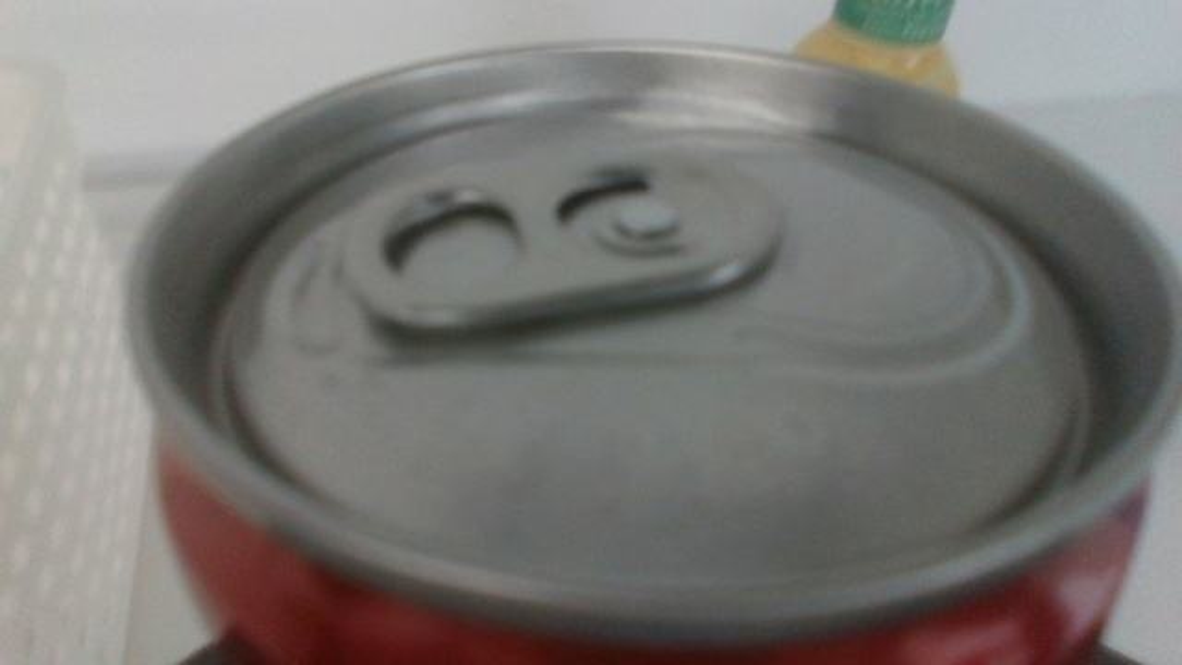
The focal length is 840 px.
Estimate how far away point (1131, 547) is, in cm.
31.3
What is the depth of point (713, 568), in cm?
21.3
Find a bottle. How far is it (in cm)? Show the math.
Location: (880, 36)
Edge pixels: (796, 48), (944, 48)
Apparent span = 944 - 796 = 148 px
Actual span ≈ 5.2 cm
Distance = focal length * actual span / apparent span = 840 * 5.2 / 148 = 29.5 cm
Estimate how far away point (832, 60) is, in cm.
30.8
